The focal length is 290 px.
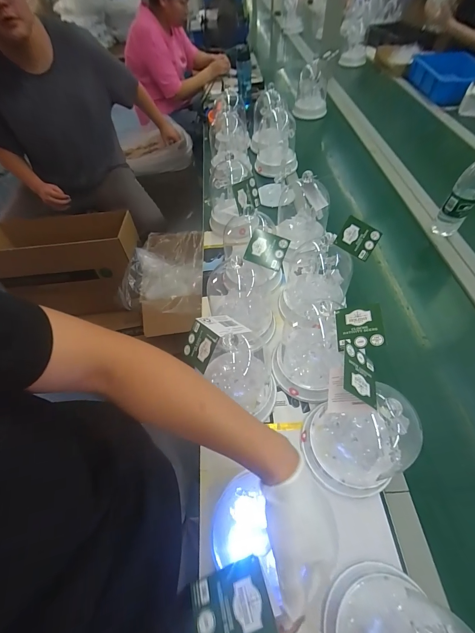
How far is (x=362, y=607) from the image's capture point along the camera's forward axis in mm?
364

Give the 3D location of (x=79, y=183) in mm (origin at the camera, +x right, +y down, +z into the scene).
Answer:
(-710, -598, 1291)

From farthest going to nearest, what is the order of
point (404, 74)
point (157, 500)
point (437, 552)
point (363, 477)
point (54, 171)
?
point (404, 74)
point (54, 171)
point (437, 552)
point (363, 477)
point (157, 500)

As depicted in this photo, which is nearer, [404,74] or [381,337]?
[381,337]

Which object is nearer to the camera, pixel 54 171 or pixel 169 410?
pixel 169 410

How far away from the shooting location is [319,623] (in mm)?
387

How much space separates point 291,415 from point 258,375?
0.348 ft

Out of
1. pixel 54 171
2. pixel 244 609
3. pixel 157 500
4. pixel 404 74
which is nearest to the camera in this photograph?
pixel 244 609

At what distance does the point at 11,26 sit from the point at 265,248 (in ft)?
3.509

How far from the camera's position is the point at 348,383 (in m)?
0.346

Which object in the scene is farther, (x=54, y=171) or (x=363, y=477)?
(x=54, y=171)

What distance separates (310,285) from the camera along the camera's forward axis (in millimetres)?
659

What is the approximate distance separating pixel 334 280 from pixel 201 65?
1827mm

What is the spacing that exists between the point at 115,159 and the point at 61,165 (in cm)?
23.6

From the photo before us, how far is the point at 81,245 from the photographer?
3.435ft

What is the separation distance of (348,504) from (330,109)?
5.041ft

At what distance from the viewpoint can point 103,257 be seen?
1.092m

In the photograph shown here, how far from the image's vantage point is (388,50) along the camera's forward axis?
1824 mm

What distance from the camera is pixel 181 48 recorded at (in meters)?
1.627

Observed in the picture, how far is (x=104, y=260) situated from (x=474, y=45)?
2.396 m

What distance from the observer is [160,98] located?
5.254 feet

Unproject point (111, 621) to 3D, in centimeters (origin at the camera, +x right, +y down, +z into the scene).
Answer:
(-11.5, 27.8, 26.1)

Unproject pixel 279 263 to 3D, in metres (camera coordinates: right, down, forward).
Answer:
(0.076, -0.097, 0.522)
